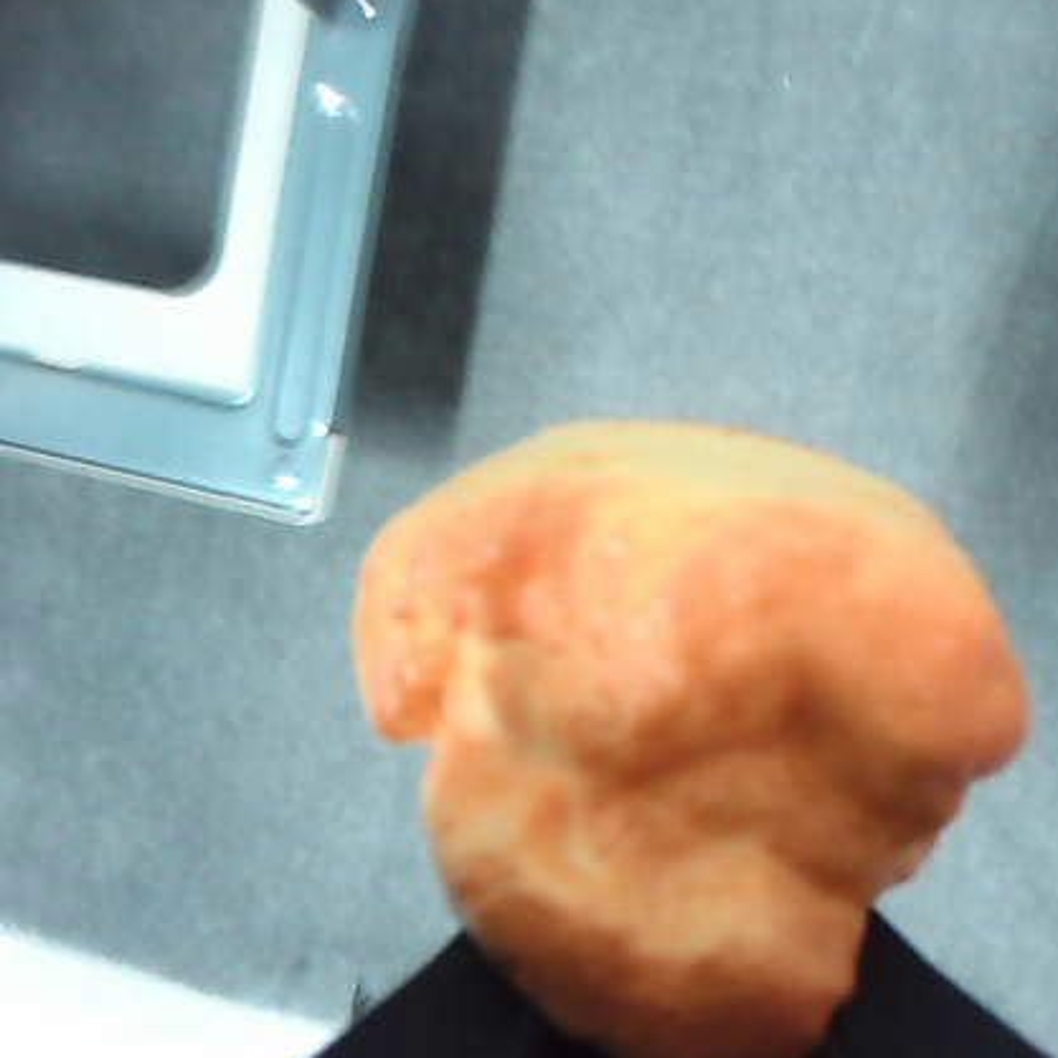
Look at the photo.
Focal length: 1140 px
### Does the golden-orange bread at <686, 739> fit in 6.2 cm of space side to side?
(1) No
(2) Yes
(2)

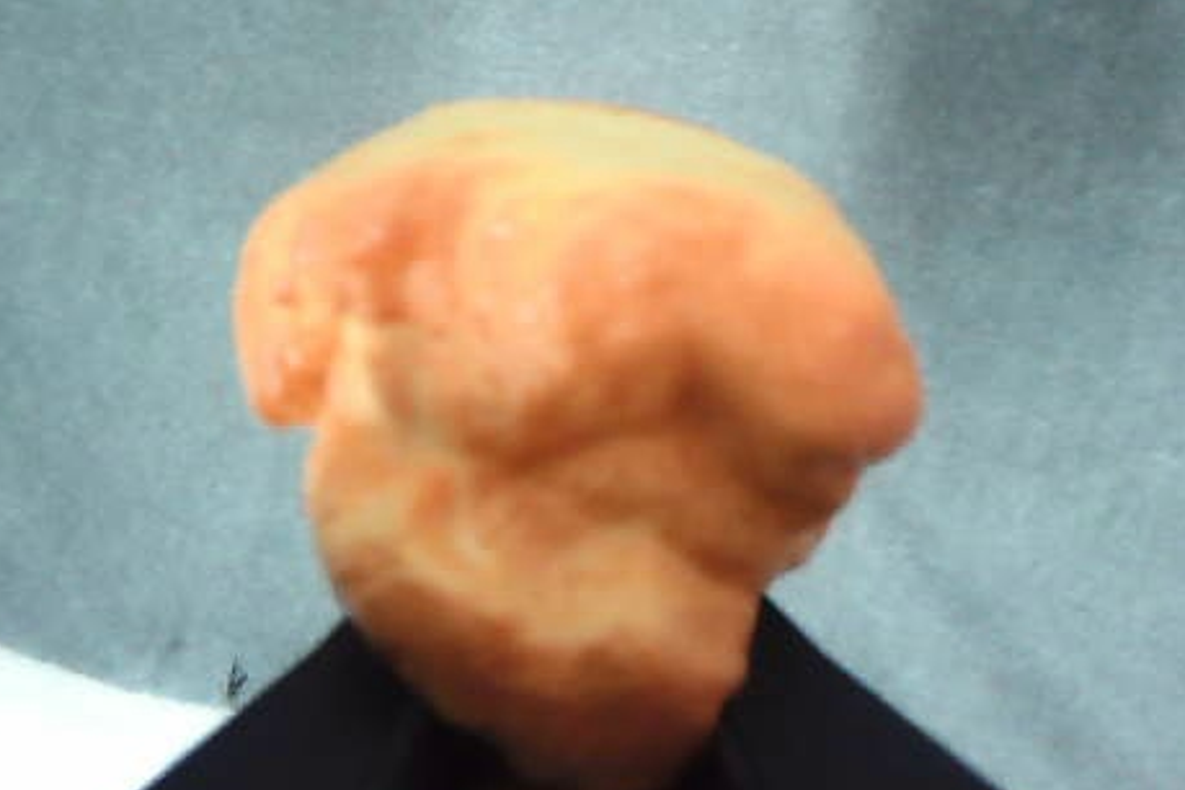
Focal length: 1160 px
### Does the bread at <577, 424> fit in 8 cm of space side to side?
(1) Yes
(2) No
(1)

